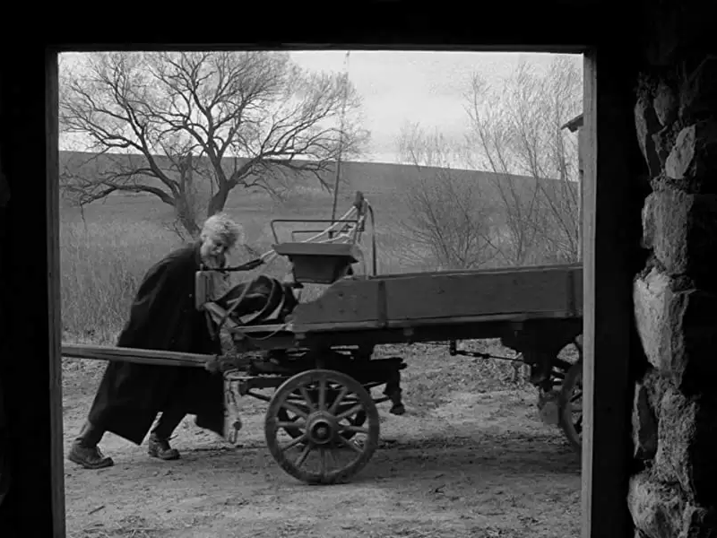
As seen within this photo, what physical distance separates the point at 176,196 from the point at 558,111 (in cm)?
273

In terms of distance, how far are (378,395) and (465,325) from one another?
6.89ft

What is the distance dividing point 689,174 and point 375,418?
3330 mm

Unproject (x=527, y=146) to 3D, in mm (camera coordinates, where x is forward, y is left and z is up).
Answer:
(5999, -1197, 867)

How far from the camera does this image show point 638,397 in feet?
5.06

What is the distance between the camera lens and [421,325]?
4.56m

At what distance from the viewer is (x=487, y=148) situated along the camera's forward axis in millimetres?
5916

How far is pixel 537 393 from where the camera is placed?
646cm

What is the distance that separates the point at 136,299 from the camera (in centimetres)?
505

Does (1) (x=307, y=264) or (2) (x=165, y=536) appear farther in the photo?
(1) (x=307, y=264)

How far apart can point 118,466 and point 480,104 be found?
11.1ft

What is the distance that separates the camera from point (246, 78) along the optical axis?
560 centimetres

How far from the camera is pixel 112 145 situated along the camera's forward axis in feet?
18.0

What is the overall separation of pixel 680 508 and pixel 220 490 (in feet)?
11.6

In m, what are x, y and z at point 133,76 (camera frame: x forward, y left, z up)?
(5.58, 1.49, 1.28)

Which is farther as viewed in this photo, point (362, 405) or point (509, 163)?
point (509, 163)

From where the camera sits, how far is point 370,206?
4.91 metres

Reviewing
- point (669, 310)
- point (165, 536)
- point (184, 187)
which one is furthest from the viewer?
point (184, 187)

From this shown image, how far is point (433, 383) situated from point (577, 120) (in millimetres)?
2288

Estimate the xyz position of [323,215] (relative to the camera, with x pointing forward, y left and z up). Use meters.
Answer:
(5.50, 0.23, 0.35)

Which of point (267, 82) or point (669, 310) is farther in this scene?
point (267, 82)

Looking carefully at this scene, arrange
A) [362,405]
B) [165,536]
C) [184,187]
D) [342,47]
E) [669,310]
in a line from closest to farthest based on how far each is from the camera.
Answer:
[669,310]
[342,47]
[165,536]
[362,405]
[184,187]

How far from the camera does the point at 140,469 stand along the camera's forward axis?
5047mm
